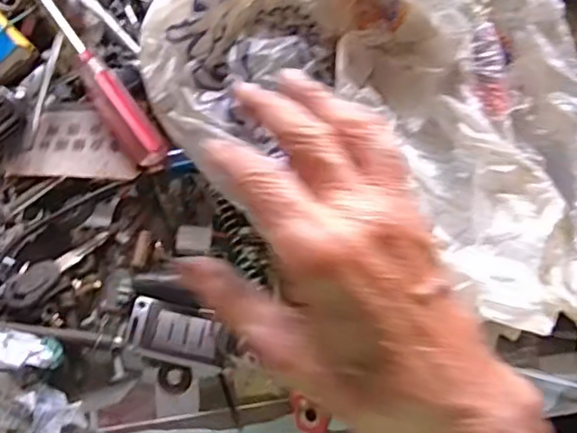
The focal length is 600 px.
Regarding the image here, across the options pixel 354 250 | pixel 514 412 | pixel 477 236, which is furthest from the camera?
pixel 477 236

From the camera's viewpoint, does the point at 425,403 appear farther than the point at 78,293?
No

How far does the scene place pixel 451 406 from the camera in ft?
0.715

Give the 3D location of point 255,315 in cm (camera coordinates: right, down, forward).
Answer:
(-1.4, 3.8, 24.2)

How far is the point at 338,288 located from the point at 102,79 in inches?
8.58

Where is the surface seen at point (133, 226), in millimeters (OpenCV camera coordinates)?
(-95, 6, 361)

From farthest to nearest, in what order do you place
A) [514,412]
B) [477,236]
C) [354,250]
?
[477,236] > [514,412] > [354,250]

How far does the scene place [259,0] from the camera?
1.232 feet

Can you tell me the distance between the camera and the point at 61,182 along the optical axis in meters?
0.358

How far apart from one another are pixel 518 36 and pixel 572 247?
5.32 inches

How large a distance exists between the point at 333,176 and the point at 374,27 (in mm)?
171

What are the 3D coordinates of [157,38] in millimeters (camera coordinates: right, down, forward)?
(-80, -109, 353)

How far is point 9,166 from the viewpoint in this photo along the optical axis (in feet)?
1.161

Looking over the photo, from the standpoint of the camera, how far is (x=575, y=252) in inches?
12.48

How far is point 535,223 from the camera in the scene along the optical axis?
310 mm

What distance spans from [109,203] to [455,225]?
0.200 metres

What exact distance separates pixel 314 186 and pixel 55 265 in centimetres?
18.3

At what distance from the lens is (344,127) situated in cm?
24.8

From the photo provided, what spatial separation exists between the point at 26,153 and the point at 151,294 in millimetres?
118

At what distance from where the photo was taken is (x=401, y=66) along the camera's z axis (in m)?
0.358

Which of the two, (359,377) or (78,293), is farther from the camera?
(78,293)

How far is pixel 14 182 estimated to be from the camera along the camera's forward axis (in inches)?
13.83

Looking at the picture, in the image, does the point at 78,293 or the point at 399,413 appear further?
the point at 78,293
